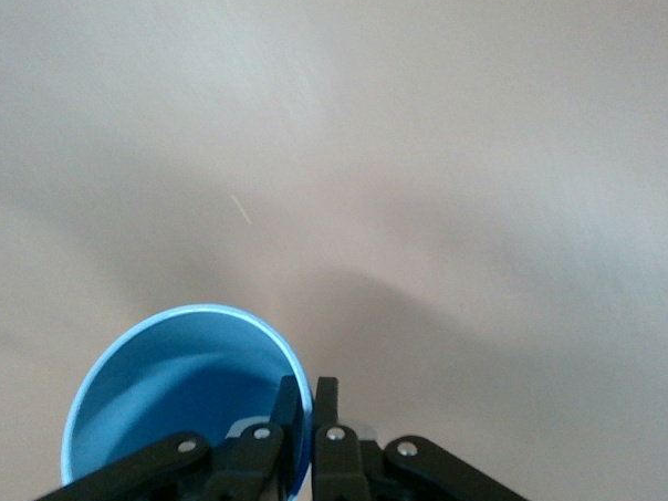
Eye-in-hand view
(1) Work out how far the point at [658, 14] is from the camera's viewpoint. Use a full sentence.
Solution: The picture puts the point at [658, 14] at a depth of 231 mm.
(2) distance from camera to the point at [627, 90]? Use a full sentence.
Solution: Seen from the camera, the point at [627, 90] lies at a depth of 241 mm.
(3) Can you estimate how far the point at [627, 90] is from the point at [521, 121]? Use a full sentence.
Solution: Between the point at [521, 121] and the point at [627, 90], the distance is 59 mm.
